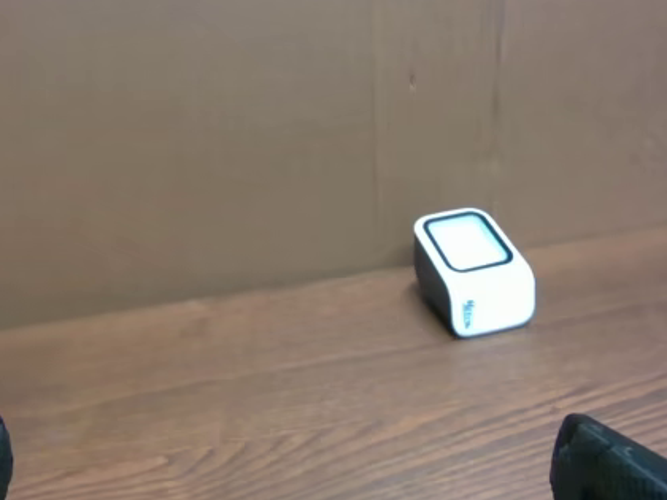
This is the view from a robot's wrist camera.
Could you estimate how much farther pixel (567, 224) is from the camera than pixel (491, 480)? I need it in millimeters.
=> Just about 328 mm.
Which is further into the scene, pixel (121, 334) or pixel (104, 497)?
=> I think pixel (121, 334).
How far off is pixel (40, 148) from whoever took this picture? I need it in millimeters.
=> 560 mm, roughly.
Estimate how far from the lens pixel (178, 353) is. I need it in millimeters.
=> It's 546 mm away.
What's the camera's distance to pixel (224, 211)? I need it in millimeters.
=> Roughly 627 mm from the viewpoint.
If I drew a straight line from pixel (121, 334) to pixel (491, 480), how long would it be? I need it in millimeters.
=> About 421 mm, straight-line.
